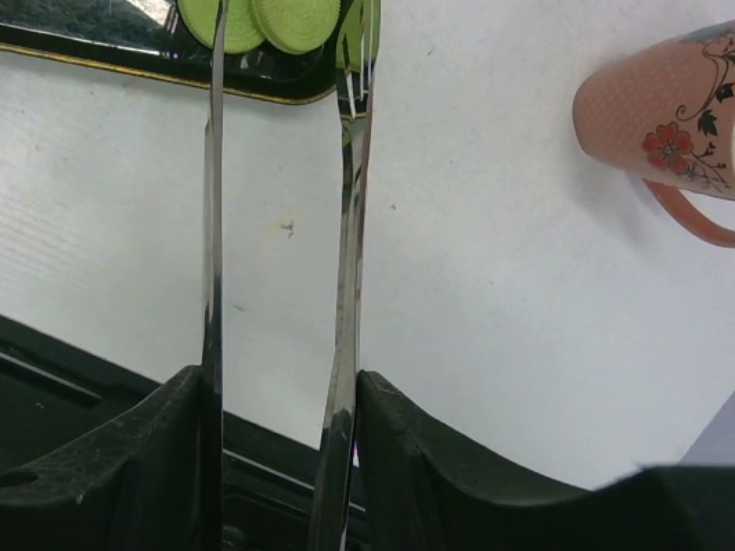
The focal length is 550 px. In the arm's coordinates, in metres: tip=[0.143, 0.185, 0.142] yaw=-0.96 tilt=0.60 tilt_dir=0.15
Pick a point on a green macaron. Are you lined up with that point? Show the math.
Green macaron: pixel (298, 10)
Spot straight below the gripper: (202, 260)
Offset right in the picture ≈ 0.043 m
Offset up in the picture ≈ 0.112 m
Picture right, in the arm's axes = (cos(yaw), sin(yaw)) = (cos(-0.96), sin(-0.96)) = (0.574, -0.819)
Picture up, in the arm's axes = (-sin(yaw), cos(yaw)) = (0.819, 0.574)
Move = offset right · picture right + offset up · picture up = 0.043 · (0.574, -0.819) + 0.112 · (0.819, 0.574) = (0.116, 0.029) m
New position = tip + move = (0.143, 0.185) + (0.116, 0.029) = (0.259, 0.214) m
Length of the move = √(0.116² + 0.029²) = 0.120 m
Lined up (within 0.02 m)? 0.120 ≥ 0.02, so no
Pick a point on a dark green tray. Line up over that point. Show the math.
Dark green tray: pixel (110, 24)
Spot straight below the gripper: (202, 260)
Offset right in the picture ≈ -0.034 m
Offset up in the picture ≈ 0.106 m
Picture right, in the arm's axes = (cos(yaw), sin(yaw)) = (cos(-0.96), sin(-0.96)) = (0.574, -0.819)
Picture up, in the arm's axes = (-sin(yaw), cos(yaw)) = (0.819, 0.574)
Move = offset right · picture right + offset up · picture up = -0.034 · (0.574, -0.819) + 0.106 · (0.819, 0.574) = (0.067, 0.089) m
New position = tip + move = (0.143, 0.185) + (0.067, 0.089) = (0.210, 0.274) m
Length of the move = √(0.067² + 0.089²) = 0.111 m
Lined up before moving (within 0.02 m)? 0.111 ≥ 0.02, so no
